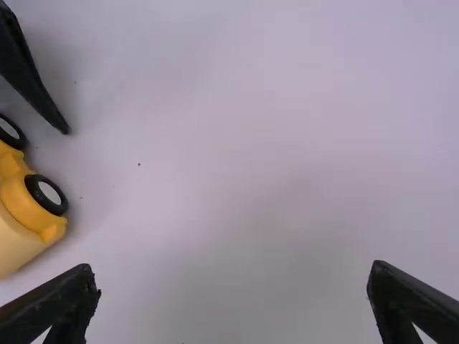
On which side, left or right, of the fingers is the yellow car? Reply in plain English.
From the hand's current position, the yellow car is to the left.
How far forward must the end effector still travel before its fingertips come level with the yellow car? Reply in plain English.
The forward offset of the yellow car from the gripper's fingertips along the tool axis is 5.2 centimetres.
